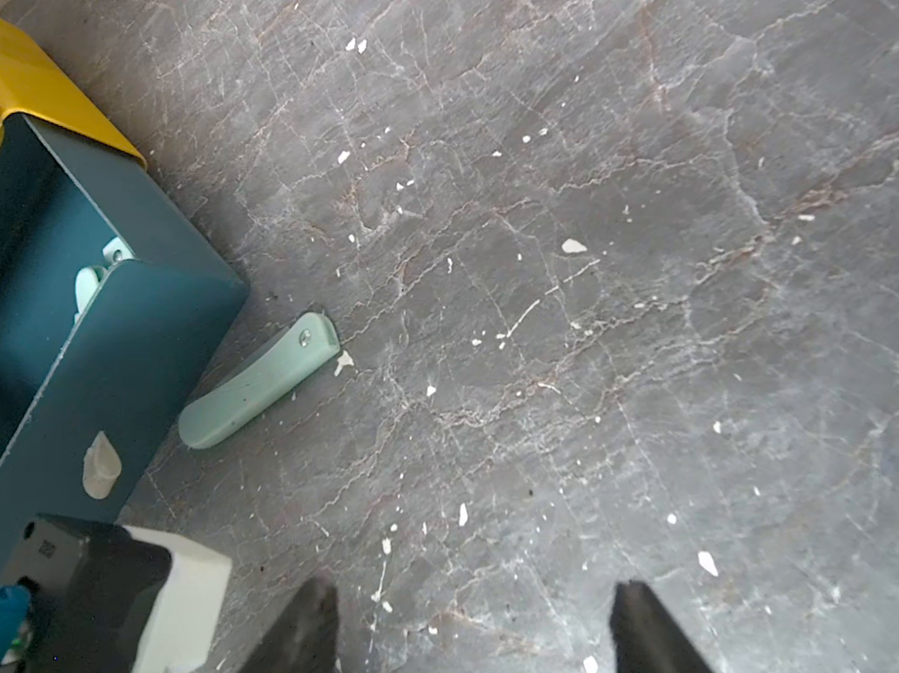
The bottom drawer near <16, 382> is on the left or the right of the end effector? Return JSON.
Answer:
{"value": "left"}
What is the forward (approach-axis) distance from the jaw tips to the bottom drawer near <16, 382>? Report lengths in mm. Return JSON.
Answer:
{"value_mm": 226}
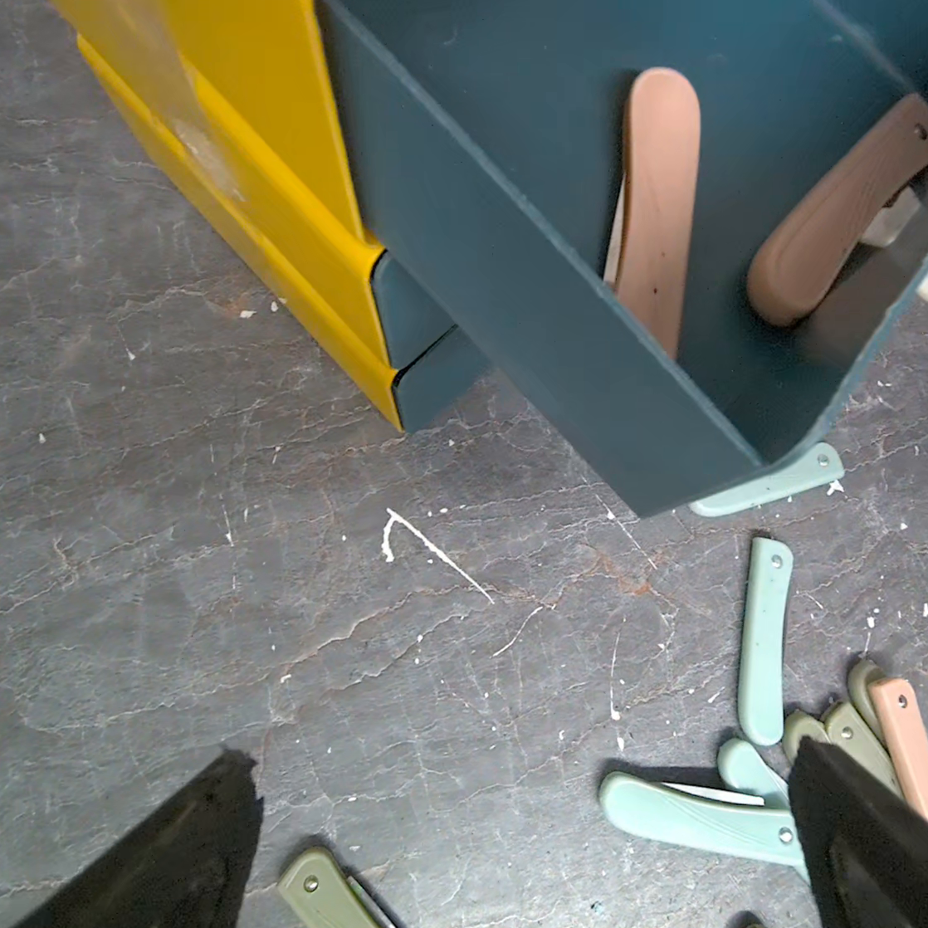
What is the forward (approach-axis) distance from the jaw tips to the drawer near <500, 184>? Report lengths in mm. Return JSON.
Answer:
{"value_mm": 41}
